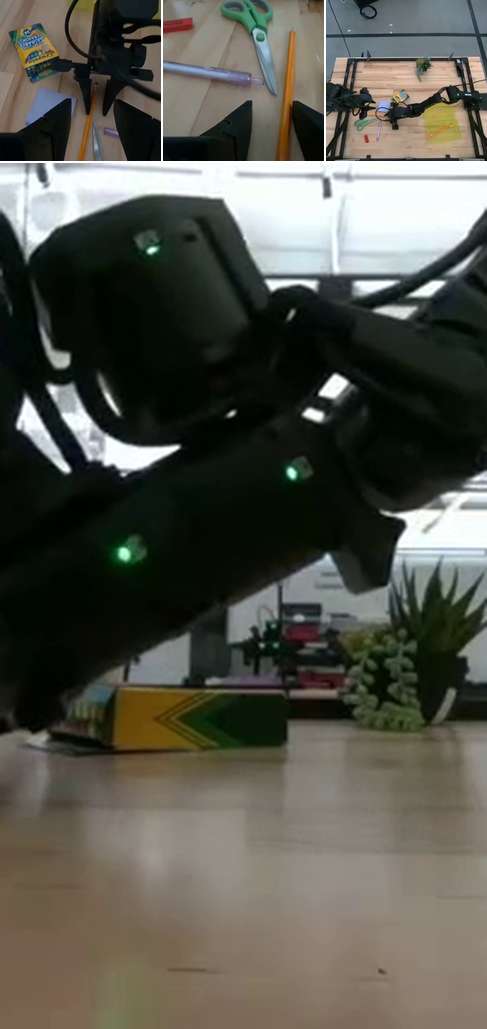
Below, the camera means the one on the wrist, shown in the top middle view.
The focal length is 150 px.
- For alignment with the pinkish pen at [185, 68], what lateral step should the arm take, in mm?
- Left 81 millimeters
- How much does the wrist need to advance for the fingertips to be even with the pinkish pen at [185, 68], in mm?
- Approximately 37 millimeters
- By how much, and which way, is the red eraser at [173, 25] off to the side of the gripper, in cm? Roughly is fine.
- Left 13 centimeters
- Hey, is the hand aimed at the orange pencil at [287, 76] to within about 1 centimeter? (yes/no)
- No
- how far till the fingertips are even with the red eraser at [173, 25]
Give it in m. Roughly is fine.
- Approximately 0.11 meters
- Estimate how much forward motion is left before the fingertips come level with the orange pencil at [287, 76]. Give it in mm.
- Approximately 31 millimeters
